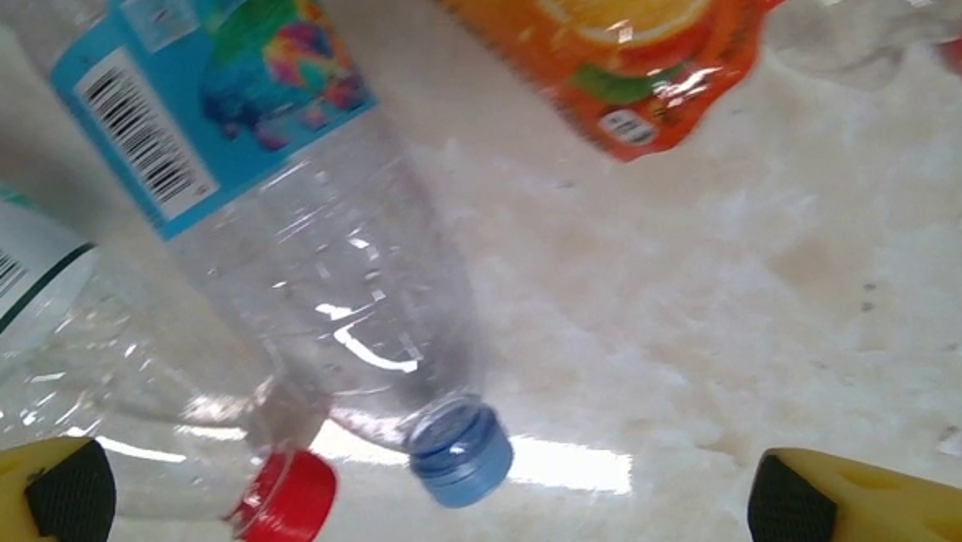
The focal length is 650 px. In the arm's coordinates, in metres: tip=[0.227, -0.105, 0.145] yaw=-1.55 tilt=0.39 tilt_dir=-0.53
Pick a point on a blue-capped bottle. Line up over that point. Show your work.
Blue-capped bottle: pixel (265, 168)
Where the gripper would land: (368, 335)
Gap right in the image ≈ -0.024 m
Gap up in the image ≈ 0.043 m
Image right, in the arm's axes = (cos(yaw), sin(yaw)) = (cos(-1.55), sin(-1.55)) = (0.021, -1.000)
Image up, in the arm's axes = (-sin(yaw), cos(yaw)) = (1.000, 0.021)
Move = gap right · image right + gap up · image up = -0.024 · (0.021, -1.000) + 0.043 · (1.000, 0.021) = (0.042, 0.025) m
Goal = tip + move = (0.227, -0.105) + (0.042, 0.025) = (0.269, -0.080) m
Length of the move = √(0.042² + 0.025²) = 0.049 m
Already lined up (within 0.02 m)? 0.049 ≥ 0.02, so no
